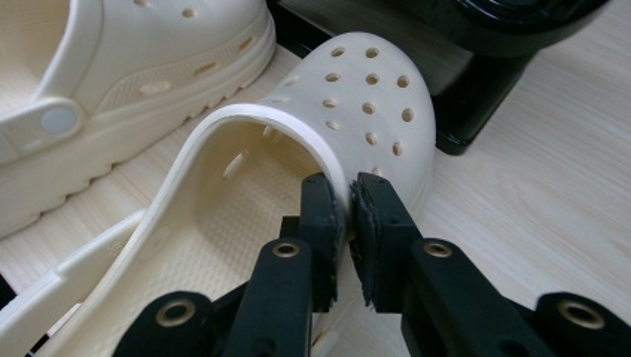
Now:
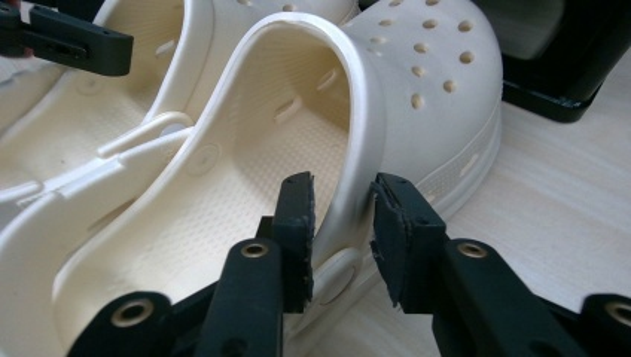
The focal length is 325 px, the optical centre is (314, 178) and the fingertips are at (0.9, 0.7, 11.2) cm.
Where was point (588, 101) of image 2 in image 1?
[470, 140]
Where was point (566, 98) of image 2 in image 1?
[455, 138]
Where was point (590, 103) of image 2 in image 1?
[471, 142]
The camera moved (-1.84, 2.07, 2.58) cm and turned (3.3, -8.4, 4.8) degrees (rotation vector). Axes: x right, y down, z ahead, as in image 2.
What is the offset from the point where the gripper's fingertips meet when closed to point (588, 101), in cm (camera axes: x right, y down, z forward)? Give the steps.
Match in image 1: (470, 140)
Lens distortion: small
Without the rotation = (470, 140) rotated by (-3.3, 8.4, -4.8) degrees = (529, 140)
Disparity in x = 529 − 588 = -59 px
Pixels from centre = 529 − 314 = 215 px
Depth = (focal length × move right − pixels from centre × move ahead) / disparity = (325 × (-1.84) − 215 × 2.58) / (-59) = (-598 − 554.7) / (-59) = -1152.7 / (-59) = 19.5 cm
Right of the camera ≈ 16.6 cm
Down from the camera ≈ -4.6 cm
Offset = (right, down, depth) − fingertips = (16.6, -4.6, 19.5) − (0.9, 0.7, 11.2) = (15.7, -5.3, 8.3) cm
Would the fingertips close on that exact spot? no
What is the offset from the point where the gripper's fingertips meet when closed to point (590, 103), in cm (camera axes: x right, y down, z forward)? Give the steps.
Match in image 1: (471, 142)
Lens distortion: small
Without the rotation = (471, 142) rotated by (-3.3, 8.4, -4.8) degrees = (530, 142)
Disparity in x = 530 − 590 = -60 px
Pixels from centre = 530 − 314 = 216 px
Depth = (focal length × move right − pixels from centre × move ahead) / disparity = (325 × (-1.84) − 216 × 2.58) / (-60) = (-598 − 557.28) / (-60) = -1155.28 / (-60) = 19.3 cm
Right of the camera = (x − centre x) × depth / focal length = (590 − 314) × 19.3 / 325 = 16.4 cm
Down from the camera = (y − centre y) × depth / focal length = (103 − 178) × 19.3 / 325 = -4.5 cm
Offset = (right, down, depth) − fingertips = (16.4, -4.5, 19.3) − (0.9, 0.7, 11.2) = (15.5, -5.2, 8.1) cm
Would the fingertips close on that exact spot? no
